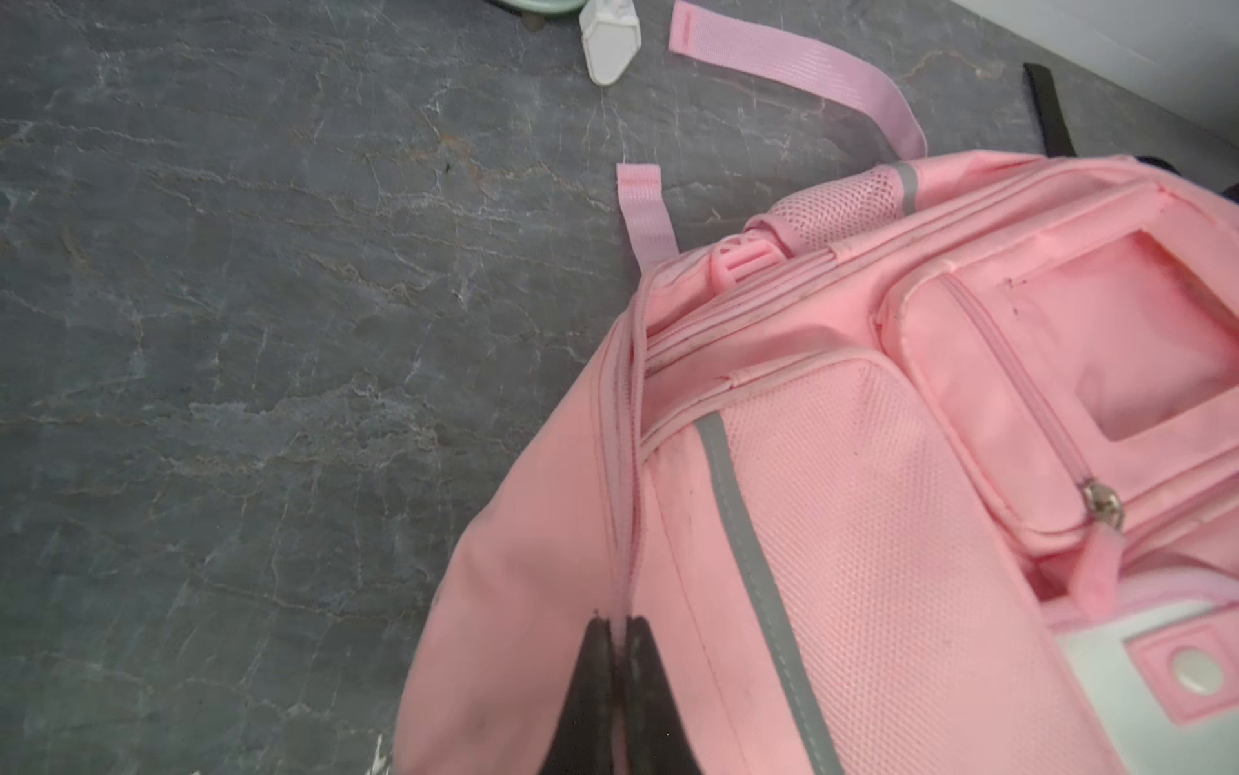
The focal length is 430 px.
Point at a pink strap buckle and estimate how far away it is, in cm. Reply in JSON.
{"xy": [746, 254], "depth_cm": 18.4}
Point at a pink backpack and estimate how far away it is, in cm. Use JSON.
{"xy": [879, 464], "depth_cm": 14.3}
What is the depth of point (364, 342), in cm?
19.8
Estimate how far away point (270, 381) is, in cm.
18.6
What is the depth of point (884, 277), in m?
0.180
